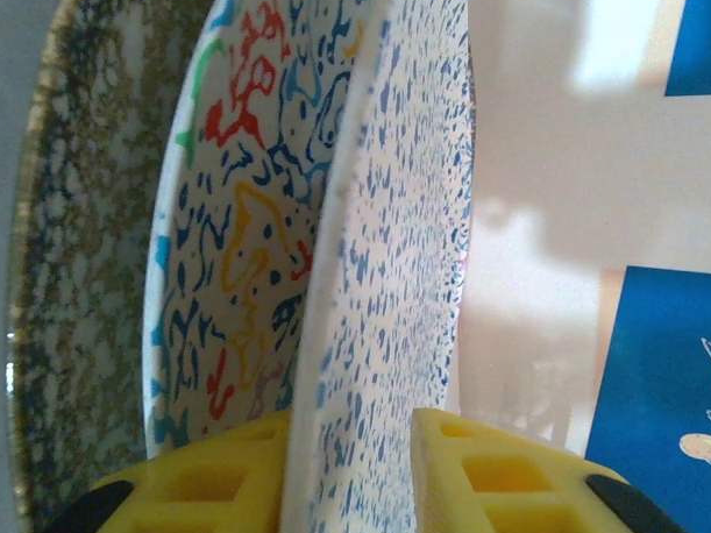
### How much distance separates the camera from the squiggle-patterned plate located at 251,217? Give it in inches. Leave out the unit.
3.8

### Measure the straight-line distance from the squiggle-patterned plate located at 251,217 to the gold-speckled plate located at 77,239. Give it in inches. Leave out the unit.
1.4

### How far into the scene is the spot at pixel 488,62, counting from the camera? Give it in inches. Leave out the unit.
11.6

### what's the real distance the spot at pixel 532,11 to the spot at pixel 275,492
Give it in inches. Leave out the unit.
11.8

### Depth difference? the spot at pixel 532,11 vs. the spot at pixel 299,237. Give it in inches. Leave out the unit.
6.0

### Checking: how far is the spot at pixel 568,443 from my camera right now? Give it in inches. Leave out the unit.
18.7

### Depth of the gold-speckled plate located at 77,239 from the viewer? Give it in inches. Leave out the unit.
2.6

